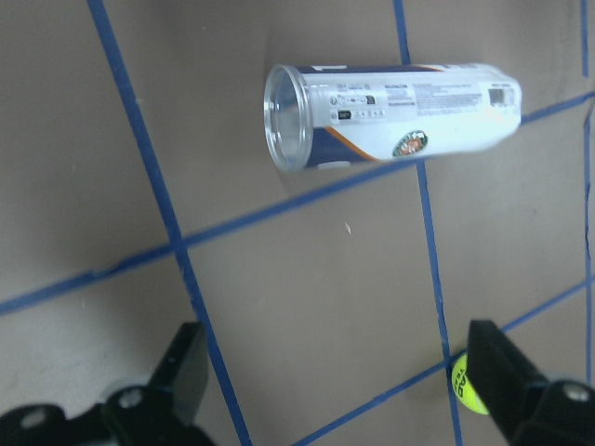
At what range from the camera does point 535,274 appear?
20.96 inches

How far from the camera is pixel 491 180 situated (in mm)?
471

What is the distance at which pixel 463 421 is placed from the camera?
0.534 metres

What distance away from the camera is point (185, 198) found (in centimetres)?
34.0

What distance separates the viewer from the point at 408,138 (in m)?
0.334

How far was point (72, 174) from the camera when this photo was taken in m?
0.304

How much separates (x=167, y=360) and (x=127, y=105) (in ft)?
0.800

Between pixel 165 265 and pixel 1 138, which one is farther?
pixel 165 265

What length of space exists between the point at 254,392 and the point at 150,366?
0.100 m

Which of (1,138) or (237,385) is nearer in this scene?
(1,138)

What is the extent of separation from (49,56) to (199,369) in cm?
25.5

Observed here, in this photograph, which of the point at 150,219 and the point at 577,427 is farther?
the point at 150,219

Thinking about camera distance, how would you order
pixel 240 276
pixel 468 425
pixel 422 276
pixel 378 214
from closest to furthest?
pixel 240 276
pixel 378 214
pixel 422 276
pixel 468 425

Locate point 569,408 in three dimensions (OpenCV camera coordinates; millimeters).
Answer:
(56, 40, 92)

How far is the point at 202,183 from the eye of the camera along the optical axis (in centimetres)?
34.3

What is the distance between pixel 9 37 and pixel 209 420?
1.093 feet

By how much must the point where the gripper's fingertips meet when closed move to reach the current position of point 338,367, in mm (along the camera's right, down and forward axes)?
(22, 108, 278)

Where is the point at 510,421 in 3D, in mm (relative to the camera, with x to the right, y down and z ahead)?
(52, 51, 110)

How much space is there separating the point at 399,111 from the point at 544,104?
0.845 ft

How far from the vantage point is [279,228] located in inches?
14.91

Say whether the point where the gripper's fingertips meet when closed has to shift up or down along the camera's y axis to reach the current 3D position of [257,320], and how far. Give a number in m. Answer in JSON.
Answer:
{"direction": "down", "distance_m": 0.049}

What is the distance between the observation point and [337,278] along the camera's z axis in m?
0.415

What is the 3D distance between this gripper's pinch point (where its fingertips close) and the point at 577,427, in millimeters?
86

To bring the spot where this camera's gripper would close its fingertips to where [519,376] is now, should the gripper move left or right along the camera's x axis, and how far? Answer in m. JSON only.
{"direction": "right", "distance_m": 0.042}

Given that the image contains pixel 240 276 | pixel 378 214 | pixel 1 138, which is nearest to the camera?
pixel 1 138

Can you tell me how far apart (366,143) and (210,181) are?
0.413 ft

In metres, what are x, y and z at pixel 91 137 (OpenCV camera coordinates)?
(-0.150, -0.059, 0.305)
